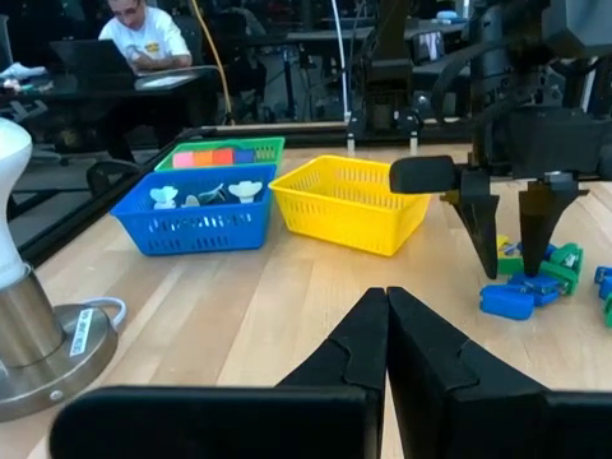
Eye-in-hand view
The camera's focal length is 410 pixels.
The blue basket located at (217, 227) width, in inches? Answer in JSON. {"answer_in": 6}
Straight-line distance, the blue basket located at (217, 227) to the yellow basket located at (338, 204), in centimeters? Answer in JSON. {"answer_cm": 12}
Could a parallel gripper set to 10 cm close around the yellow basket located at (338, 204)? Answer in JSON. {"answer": false}
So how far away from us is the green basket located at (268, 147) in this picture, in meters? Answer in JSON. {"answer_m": 0.59}
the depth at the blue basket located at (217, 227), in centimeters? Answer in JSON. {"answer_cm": 41}
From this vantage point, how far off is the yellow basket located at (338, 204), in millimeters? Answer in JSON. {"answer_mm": 396}
